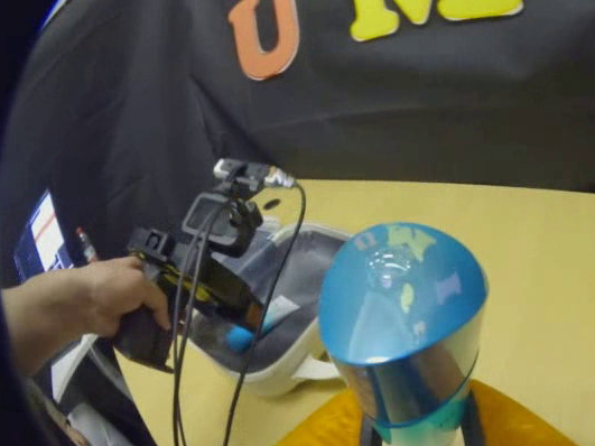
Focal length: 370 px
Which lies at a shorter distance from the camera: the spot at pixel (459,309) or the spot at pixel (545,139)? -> The spot at pixel (459,309).
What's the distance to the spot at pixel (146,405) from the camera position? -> 0.516m.
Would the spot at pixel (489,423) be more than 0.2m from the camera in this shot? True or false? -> False.
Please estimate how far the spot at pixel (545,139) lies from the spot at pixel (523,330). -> 0.439m.
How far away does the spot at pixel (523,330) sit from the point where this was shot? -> 0.377m.
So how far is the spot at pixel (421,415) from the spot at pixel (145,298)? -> 0.266m.
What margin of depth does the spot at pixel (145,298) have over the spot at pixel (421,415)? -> 0.209m.
